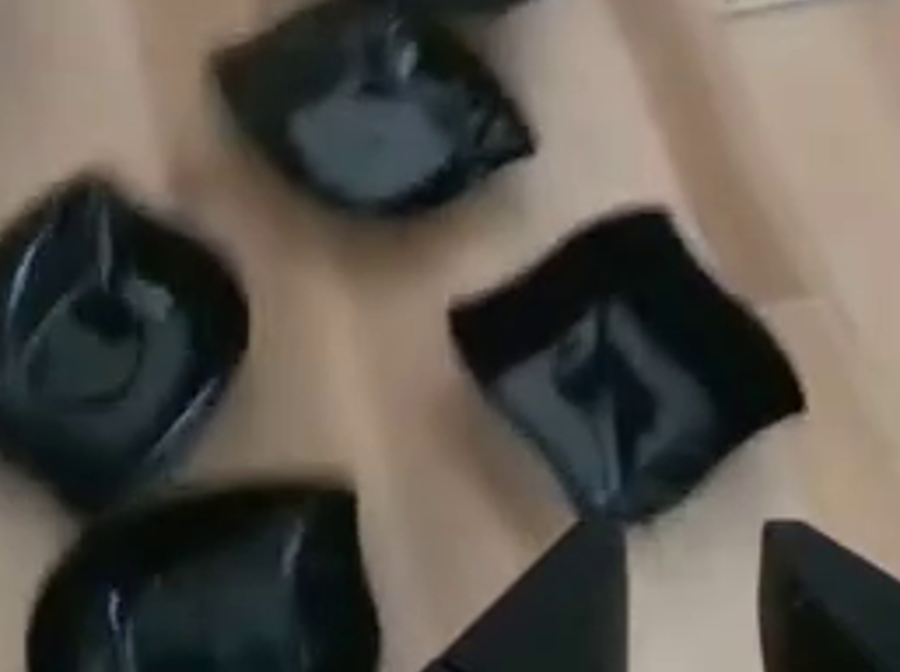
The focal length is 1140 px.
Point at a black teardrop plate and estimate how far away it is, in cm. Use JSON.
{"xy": [379, 113], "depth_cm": 37.0}
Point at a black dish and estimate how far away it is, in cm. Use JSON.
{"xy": [89, 323], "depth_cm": 32.0}
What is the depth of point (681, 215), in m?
0.41
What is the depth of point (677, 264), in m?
0.36
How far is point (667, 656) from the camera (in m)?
0.34
